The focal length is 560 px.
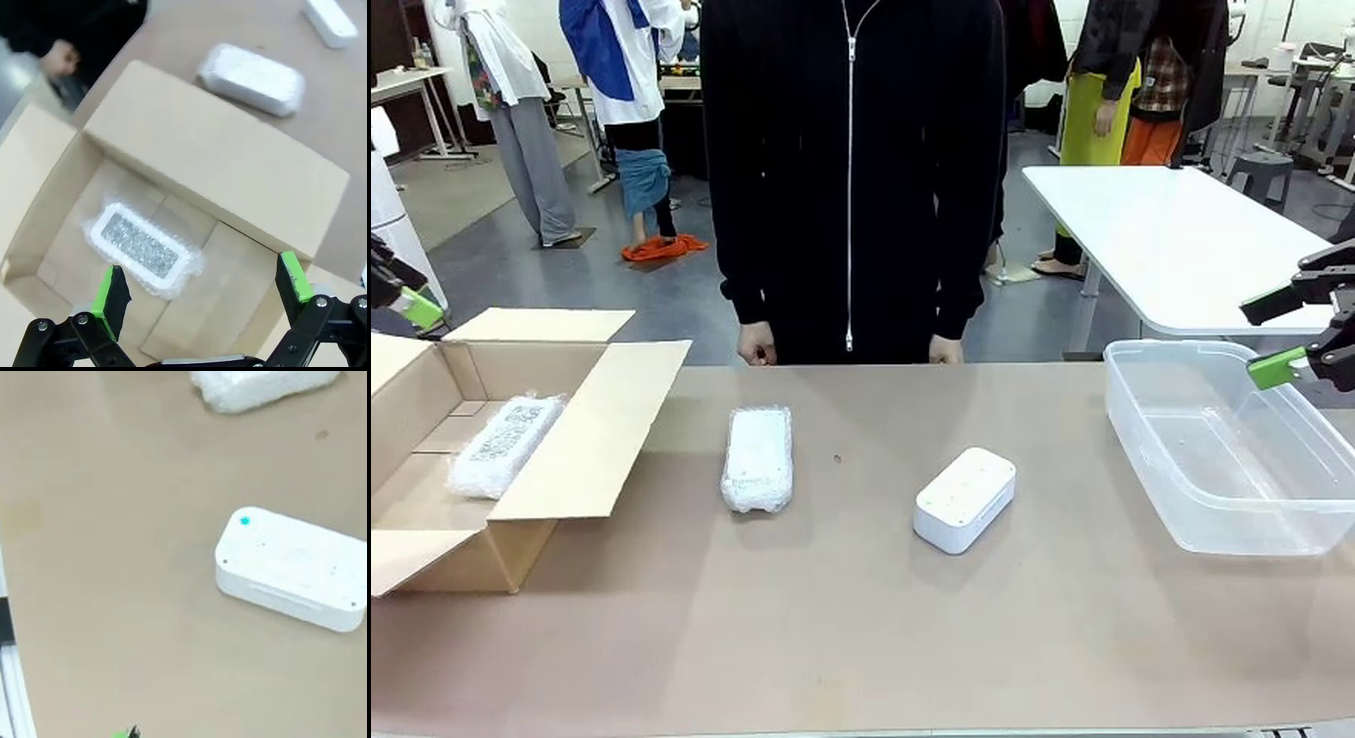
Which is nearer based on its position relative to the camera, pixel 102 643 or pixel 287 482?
pixel 102 643

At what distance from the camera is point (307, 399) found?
616mm

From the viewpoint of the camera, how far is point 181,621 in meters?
0.488

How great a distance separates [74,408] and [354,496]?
334mm

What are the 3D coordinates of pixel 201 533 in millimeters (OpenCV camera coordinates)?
(17, -20, 534)

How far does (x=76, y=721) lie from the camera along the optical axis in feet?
1.476

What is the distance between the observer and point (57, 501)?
569 mm

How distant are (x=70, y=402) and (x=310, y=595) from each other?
38.0 centimetres

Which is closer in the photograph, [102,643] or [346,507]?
[102,643]

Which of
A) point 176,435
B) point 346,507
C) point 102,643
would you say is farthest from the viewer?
point 176,435

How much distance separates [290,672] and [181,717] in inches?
3.90

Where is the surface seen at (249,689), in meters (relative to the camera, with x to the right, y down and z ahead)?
(0.053, 0.112, 0.452)

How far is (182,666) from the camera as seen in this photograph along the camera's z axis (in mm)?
467

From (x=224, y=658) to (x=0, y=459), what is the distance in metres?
0.342

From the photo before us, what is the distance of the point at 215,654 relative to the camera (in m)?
0.470

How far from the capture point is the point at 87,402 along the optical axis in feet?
2.102

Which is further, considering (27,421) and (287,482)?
(27,421)

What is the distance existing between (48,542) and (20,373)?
27.4cm

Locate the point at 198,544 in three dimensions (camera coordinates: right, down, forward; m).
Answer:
(0.013, -0.009, 0.527)

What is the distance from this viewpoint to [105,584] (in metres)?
0.514

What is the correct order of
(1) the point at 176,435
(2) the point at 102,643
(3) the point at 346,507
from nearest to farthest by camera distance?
1. (2) the point at 102,643
2. (3) the point at 346,507
3. (1) the point at 176,435

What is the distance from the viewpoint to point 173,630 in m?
0.485

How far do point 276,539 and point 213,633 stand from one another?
97 mm
